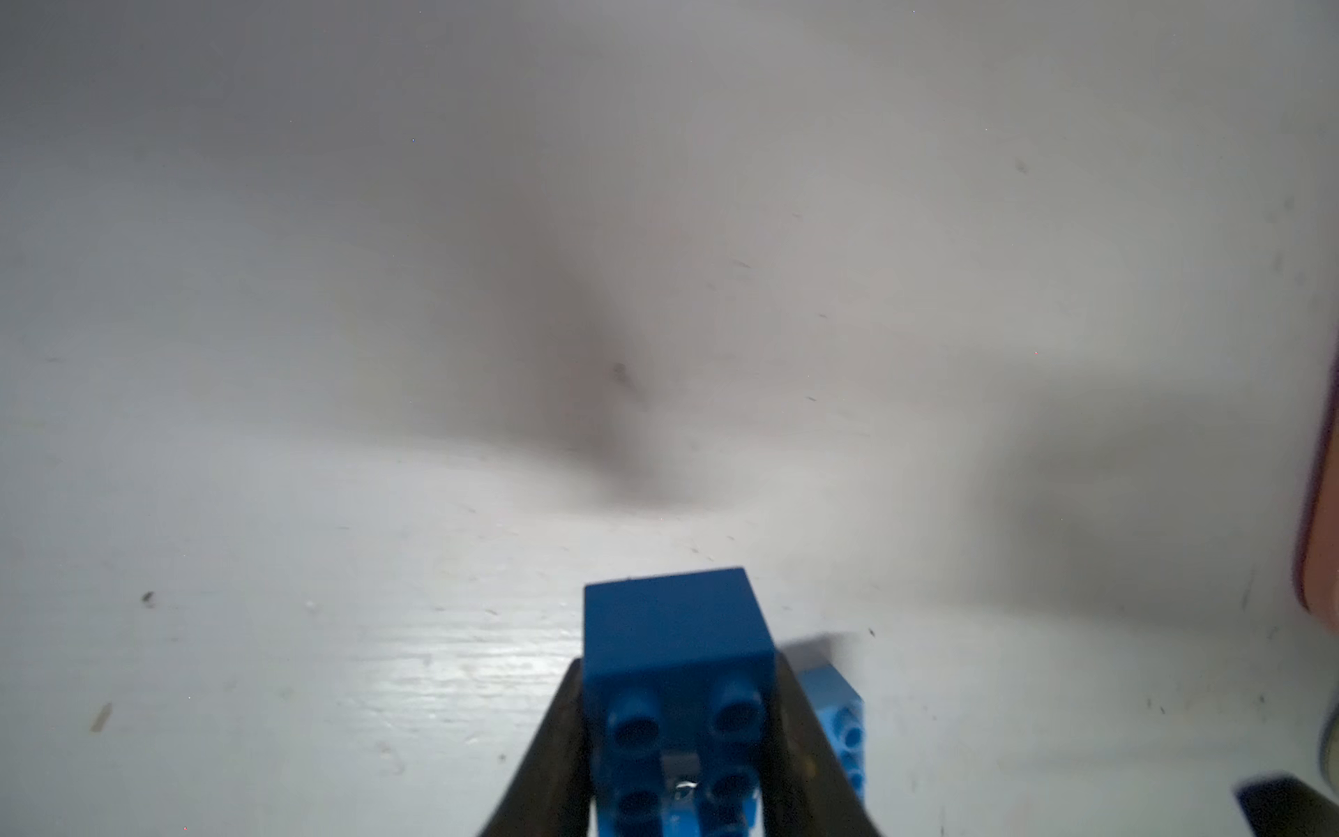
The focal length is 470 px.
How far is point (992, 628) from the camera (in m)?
0.190
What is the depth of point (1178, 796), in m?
0.229
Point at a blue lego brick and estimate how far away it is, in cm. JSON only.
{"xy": [681, 652], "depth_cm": 7.5}
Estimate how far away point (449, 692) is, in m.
0.144
